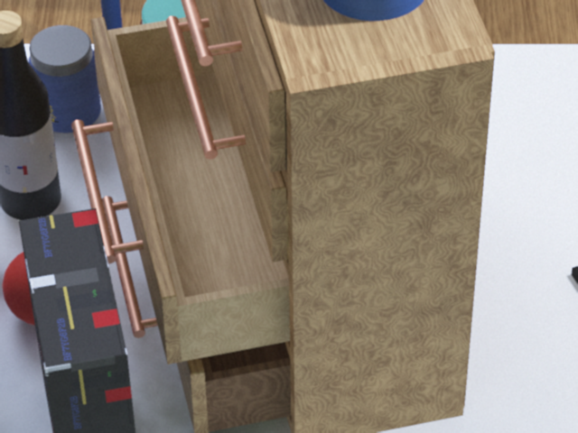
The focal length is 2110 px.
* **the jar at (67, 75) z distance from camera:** 204 cm.
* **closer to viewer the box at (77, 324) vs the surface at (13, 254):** The box at (77, 324).
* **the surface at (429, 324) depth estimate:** 176 cm.
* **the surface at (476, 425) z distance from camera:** 186 cm.
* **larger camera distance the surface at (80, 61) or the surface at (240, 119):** The surface at (80, 61).
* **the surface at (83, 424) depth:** 168 cm.
